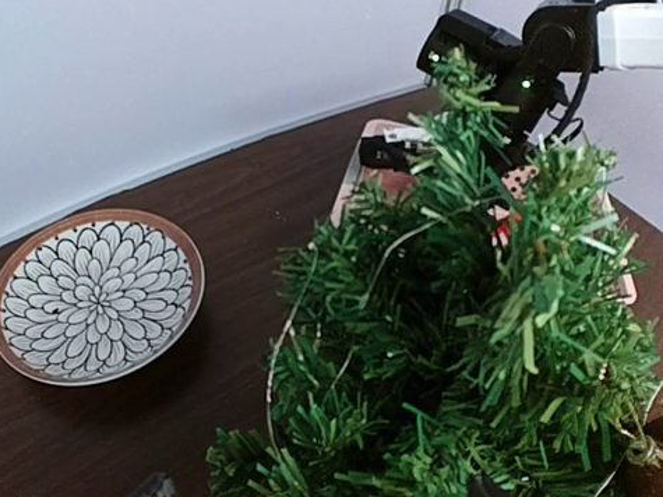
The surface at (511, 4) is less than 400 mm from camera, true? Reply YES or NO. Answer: NO
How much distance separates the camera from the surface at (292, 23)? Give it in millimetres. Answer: 598 mm
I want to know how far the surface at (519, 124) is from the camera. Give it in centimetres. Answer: 38.6 cm
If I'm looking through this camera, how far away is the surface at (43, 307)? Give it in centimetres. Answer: 38.1 cm
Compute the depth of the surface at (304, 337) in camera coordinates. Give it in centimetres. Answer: 17.3 cm
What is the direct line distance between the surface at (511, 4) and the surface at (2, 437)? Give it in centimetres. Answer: 91.9 cm
